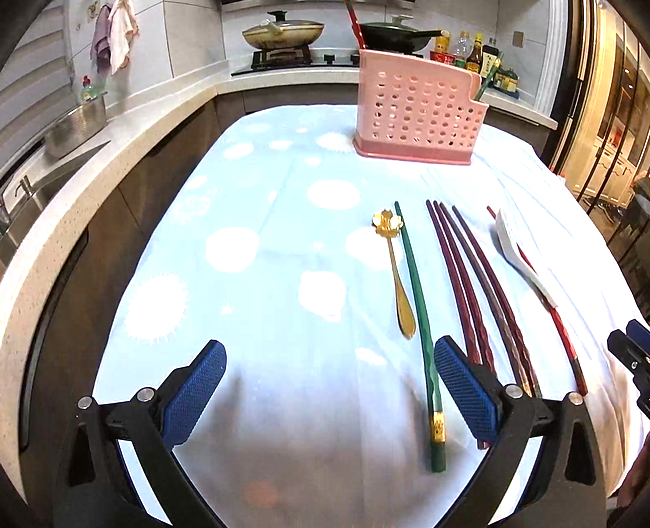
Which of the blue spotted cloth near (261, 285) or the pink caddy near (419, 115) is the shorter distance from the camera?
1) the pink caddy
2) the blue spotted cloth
2
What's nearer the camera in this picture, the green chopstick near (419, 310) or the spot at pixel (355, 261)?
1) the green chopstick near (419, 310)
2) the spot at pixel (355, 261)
1
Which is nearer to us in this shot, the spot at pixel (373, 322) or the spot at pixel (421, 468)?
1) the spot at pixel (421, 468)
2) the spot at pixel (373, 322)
1
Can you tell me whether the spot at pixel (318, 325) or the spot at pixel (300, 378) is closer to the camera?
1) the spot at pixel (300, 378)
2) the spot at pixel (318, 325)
1
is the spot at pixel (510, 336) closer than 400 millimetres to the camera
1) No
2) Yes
2
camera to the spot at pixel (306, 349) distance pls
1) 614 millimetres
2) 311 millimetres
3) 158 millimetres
3
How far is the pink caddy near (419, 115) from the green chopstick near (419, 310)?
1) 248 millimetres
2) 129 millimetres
1
